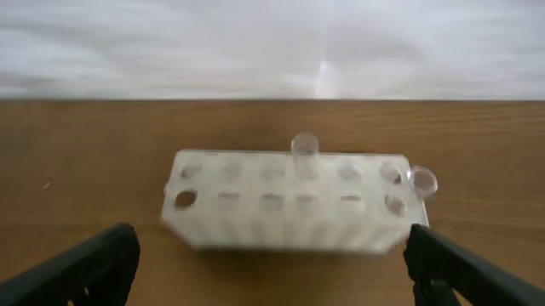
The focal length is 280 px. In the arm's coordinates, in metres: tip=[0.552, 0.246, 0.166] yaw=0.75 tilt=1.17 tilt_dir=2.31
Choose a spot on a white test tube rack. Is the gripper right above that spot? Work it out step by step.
White test tube rack: at (289, 213)
Where the gripper would land: (279, 295)
Offset right in the picture ~ 0.008 m
Offset up in the picture ~ 0.055 m
Picture right, in the arm's axes = (cos(yaw), sin(yaw)) = (cos(0.75), sin(0.75)) = (0.732, 0.682)
Picture up, in the arm's axes = (-sin(yaw), cos(yaw)) = (-0.682, 0.732)
Move = offset right * picture right + offset up * picture up = 0.008 * (0.732, 0.682) + 0.055 * (-0.682, 0.732) = (-0.032, 0.046) m
Goal = tip + move = (0.552, 0.246) + (-0.032, 0.046) = (0.520, 0.292) m
Distance to move = sqrt((-0.032)**2 + 0.046**2) = 0.056 m
Lined up (within 0.02 m)? 0.056 >= 0.02, so no
